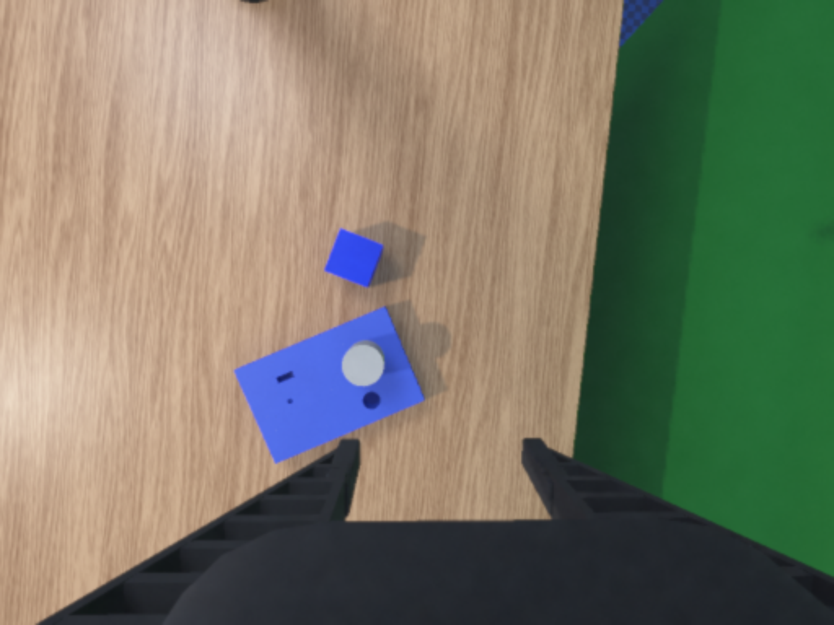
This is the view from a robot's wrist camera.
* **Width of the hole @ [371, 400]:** 0.7 inches
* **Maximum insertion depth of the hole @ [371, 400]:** 0.9 inches
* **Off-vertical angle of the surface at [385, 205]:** 90°
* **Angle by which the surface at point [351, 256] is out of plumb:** 90°
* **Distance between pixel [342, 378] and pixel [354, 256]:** 4.9 inches
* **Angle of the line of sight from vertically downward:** 4°
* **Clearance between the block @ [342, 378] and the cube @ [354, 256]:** 1.0 inches
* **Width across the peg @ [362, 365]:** 1.5 inches
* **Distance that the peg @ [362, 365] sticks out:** 1.7 inches
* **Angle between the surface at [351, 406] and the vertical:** 90°
